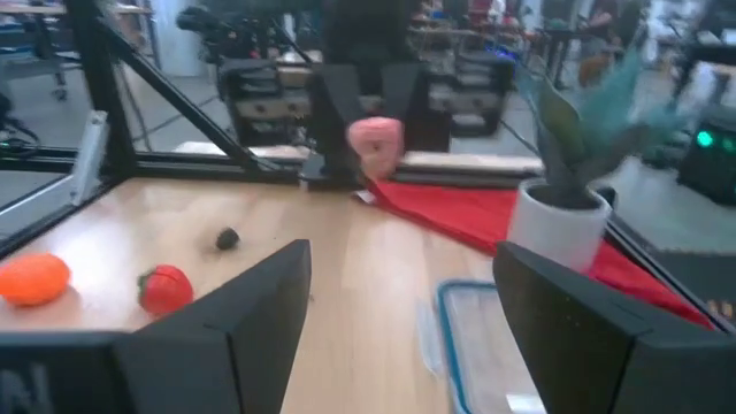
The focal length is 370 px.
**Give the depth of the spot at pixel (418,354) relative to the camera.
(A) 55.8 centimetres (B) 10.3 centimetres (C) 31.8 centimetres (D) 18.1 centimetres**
(C) 31.8 centimetres

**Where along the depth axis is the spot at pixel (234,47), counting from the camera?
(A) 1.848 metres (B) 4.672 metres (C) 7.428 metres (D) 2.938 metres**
(A) 1.848 metres

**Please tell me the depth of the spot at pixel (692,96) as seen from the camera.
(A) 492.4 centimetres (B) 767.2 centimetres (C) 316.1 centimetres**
(C) 316.1 centimetres

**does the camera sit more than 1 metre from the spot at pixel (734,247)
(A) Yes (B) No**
(A) Yes

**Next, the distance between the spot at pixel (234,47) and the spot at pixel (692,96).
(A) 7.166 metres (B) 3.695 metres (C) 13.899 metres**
(B) 3.695 metres

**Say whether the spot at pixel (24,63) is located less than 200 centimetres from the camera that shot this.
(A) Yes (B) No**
(B) No

